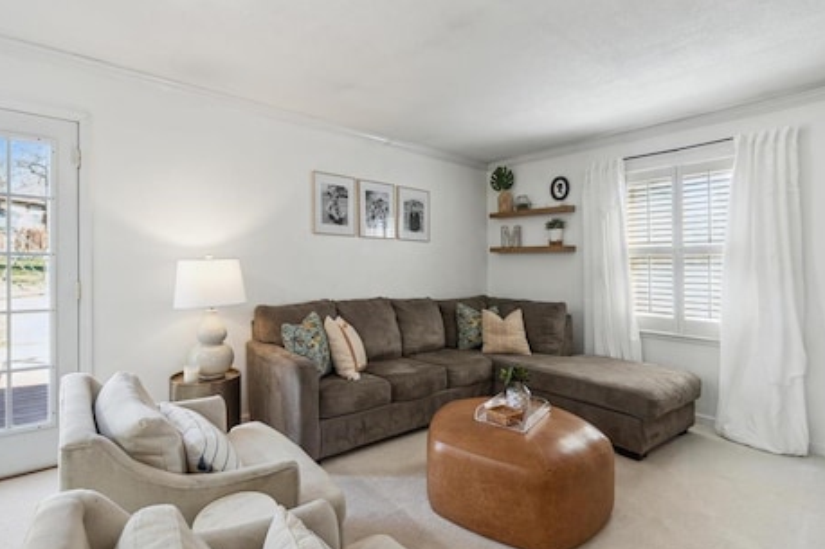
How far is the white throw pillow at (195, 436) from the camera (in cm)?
155.2
